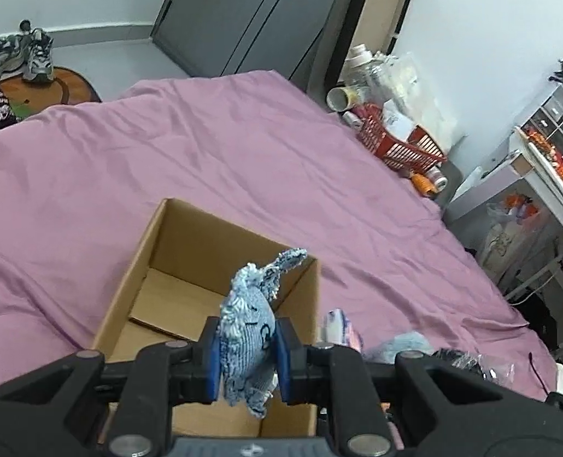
Operator: What is the depth value of the surface at column 438, row 36?
1) 2590 millimetres 2) 1041 millimetres 3) 1642 millimetres
Robot: 2)
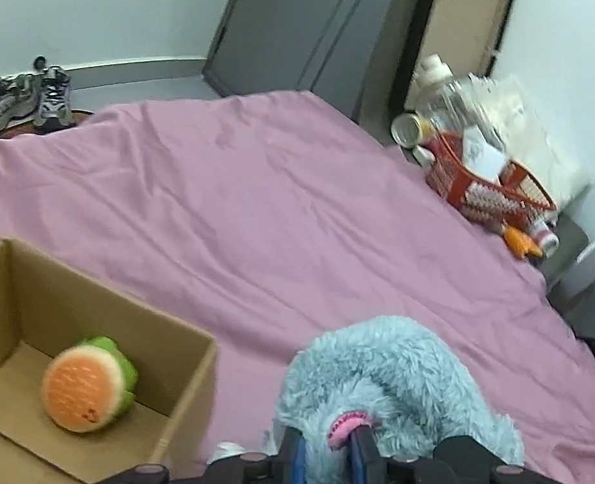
Operator: What is the depth value of the red basket at column 488, row 189?
1) 647 millimetres 2) 309 millimetres 3) 936 millimetres 4) 447 millimetres
Robot: 1)
